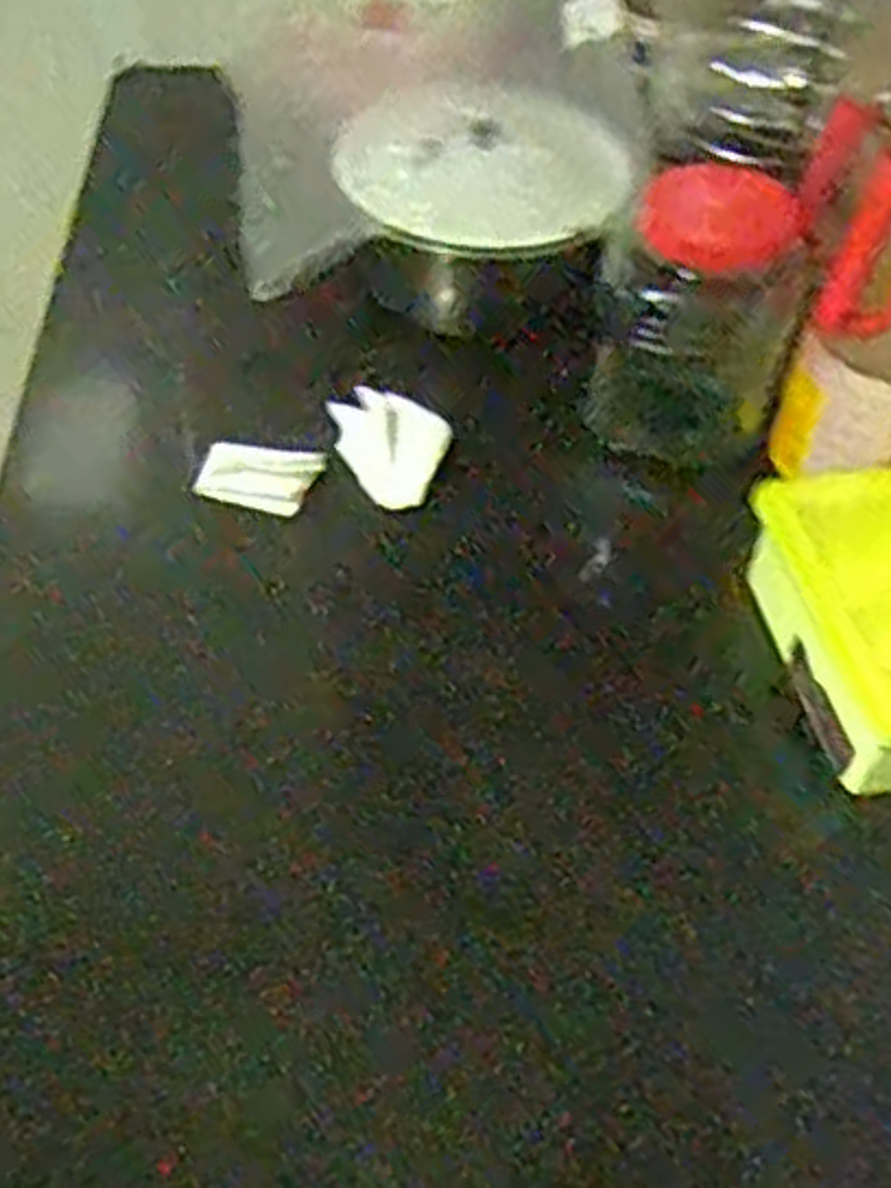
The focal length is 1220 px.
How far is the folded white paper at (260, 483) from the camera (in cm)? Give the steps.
Opposite edges: (196, 473), (314, 486)
Physical size ≈ 7.3 cm
Size in the image = √((314 − 196)² + (486 − 473)²) = 119 px
Distance from the camera = focal length × physical size ÷ size in the image = 1220 × 7.3 ÷ 119 = 74.8 cm
